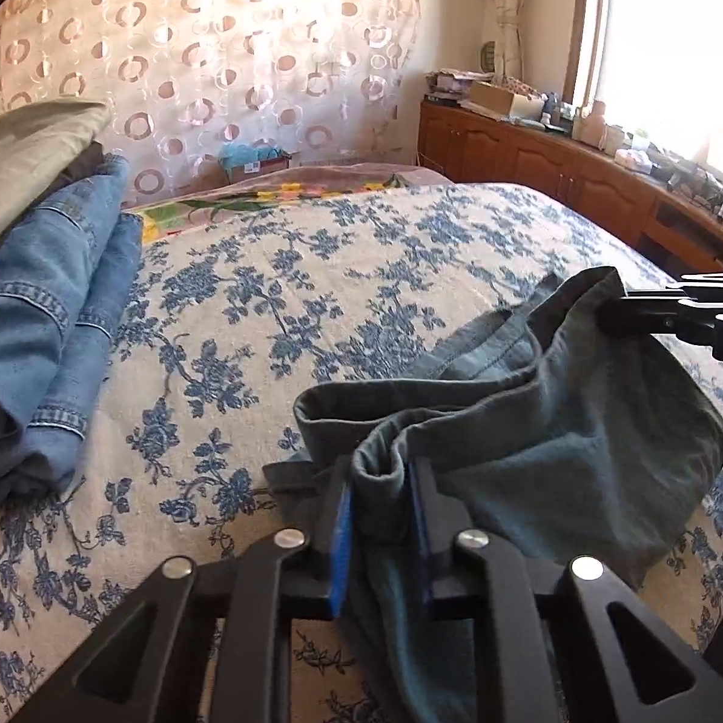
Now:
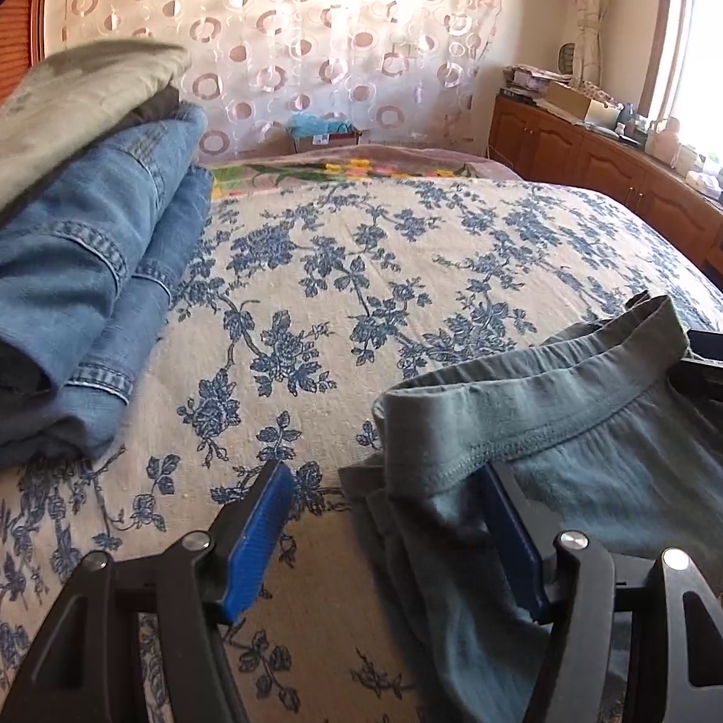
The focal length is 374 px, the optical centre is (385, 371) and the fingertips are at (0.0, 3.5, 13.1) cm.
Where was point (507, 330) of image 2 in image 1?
[416, 328]
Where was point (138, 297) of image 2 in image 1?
[82, 343]
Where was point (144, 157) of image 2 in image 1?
[75, 215]
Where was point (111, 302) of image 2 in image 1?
[59, 350]
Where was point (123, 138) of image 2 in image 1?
[55, 200]
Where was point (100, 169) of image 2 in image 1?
[37, 231]
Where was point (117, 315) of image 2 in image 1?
[66, 361]
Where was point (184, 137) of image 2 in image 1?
[109, 190]
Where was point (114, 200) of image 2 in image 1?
[52, 258]
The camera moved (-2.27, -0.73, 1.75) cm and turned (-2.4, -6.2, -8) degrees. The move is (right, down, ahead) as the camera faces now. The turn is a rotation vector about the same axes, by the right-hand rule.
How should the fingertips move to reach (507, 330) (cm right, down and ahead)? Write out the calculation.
Same point in image 1: (416, 328)
Lens distortion: too large to triangulate
Depth by eye: about 20.4 cm
Right of the camera: about 6.9 cm
Down from the camera: about -2.3 cm
Offset = (right, down, depth) - fingertips = (6.9, -2.3, 20.4) - (0.0, 3.5, 13.1) = (6.9, -5.8, 7.3) cm
Between the fingers? no
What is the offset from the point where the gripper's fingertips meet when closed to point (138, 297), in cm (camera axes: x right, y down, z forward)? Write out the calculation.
Same point in image 1: (82, 343)
Lens distortion: too large to triangulate
Depth by eye: about 15.9 cm
Right of the camera: about -12.7 cm
Down from the camera: about -3.8 cm
Offset = (right, down, depth) - fingertips = (-12.7, -3.8, 15.9) - (0.0, 3.5, 13.1) = (-12.7, -7.3, 2.8) cm
Between the fingers? no
